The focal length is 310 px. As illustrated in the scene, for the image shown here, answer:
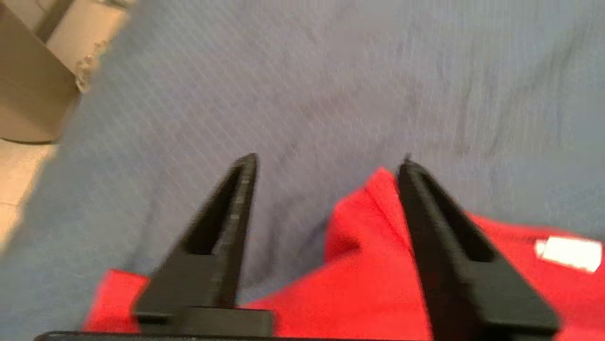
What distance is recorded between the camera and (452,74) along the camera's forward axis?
0.723 ft

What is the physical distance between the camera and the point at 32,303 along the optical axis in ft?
0.535

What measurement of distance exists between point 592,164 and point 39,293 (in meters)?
0.349

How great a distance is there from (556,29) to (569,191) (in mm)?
145

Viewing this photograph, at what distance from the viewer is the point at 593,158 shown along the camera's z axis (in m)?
0.208

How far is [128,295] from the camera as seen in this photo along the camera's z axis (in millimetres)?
167

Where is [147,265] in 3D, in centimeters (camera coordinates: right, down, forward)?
(-8.8, 5.1, 17.2)

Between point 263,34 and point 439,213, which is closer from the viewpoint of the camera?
point 439,213

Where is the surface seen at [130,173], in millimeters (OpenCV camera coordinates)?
(-95, -1, 168)

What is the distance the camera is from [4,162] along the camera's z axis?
0.706 metres

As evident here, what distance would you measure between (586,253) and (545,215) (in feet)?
0.091

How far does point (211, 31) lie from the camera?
209mm

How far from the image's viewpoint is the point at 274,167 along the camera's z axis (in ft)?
0.599

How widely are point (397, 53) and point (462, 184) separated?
0.104m

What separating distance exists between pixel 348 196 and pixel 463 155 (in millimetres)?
82

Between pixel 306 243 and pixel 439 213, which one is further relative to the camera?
pixel 306 243

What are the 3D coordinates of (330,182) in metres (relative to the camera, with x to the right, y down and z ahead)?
(0.017, 0.004, 0.185)

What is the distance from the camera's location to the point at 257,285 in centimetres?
17.8

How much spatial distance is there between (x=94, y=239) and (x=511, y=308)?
7.47 inches

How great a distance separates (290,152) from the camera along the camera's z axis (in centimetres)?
18.5
